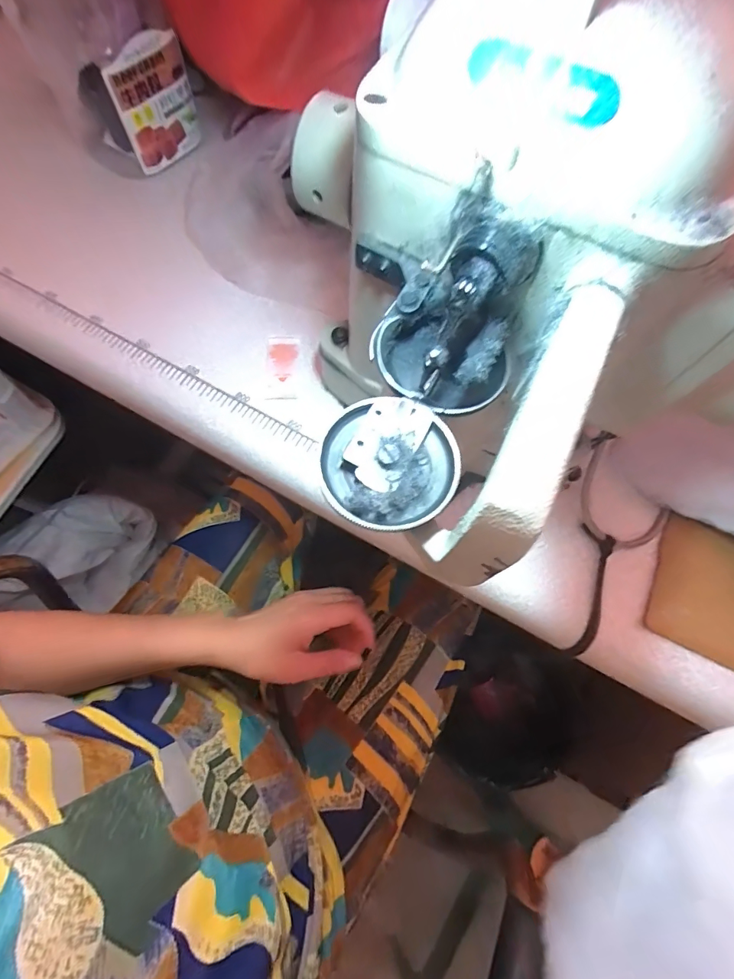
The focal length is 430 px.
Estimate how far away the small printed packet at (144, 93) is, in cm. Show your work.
Edge pixels: (131, 39), (181, 158)
Real size ≈ 11.3 cm
Size in pixels = sqrt((181 - 131)^2 + (158 - 39)^2) = 129 px
Distance = focal length * real size / size in pixels = 430 * 11.3 / 129 = 37.7 cm
